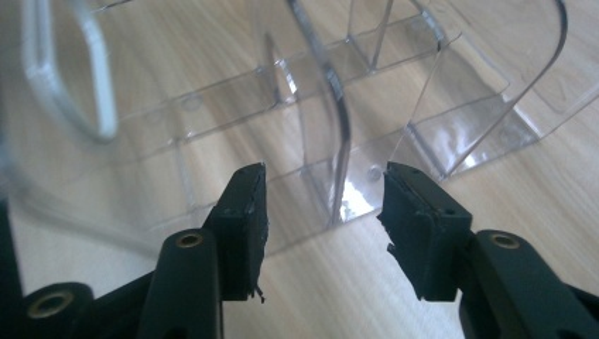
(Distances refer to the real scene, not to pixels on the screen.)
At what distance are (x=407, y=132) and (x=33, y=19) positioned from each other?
14.21 inches

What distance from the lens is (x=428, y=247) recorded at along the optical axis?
7.0 centimetres

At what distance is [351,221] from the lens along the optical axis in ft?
0.64

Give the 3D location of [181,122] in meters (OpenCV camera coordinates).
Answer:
(-0.090, -0.036, 0.236)

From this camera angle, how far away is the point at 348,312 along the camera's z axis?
0.17 m

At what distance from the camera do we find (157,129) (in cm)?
23.4

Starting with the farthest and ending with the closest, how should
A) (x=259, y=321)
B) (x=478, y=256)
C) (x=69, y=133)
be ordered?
(x=69, y=133) > (x=259, y=321) > (x=478, y=256)

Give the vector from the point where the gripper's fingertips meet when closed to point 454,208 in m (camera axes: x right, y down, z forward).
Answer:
(0.028, 0.003, -0.040)

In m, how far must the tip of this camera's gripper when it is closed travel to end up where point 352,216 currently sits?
0.09

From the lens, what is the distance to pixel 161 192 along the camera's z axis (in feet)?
0.69

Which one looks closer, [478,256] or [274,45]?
[478,256]

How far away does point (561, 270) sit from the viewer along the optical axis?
0.18m

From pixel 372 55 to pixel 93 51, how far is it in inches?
9.64

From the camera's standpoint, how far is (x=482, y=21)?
0.26 meters

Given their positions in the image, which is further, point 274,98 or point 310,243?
point 274,98

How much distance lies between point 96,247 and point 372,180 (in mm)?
186

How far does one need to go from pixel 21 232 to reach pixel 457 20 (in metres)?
0.37

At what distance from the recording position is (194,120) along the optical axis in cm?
23.5

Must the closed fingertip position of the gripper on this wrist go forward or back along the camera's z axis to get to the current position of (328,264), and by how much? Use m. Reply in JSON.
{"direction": "forward", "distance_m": 0.073}

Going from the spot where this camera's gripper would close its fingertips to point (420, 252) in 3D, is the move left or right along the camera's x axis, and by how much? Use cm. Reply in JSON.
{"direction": "right", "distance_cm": 2.0}

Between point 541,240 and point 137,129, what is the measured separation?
0.29 m

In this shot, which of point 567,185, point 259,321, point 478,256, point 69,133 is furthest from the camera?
point 69,133

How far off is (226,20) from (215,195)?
170 mm

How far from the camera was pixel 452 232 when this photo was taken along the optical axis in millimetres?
69

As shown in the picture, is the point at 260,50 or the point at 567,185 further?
the point at 260,50

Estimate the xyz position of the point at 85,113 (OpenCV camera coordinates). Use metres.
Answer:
(-0.171, -0.044, 0.245)

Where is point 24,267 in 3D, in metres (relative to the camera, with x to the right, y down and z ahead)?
(-0.176, 0.063, 0.196)
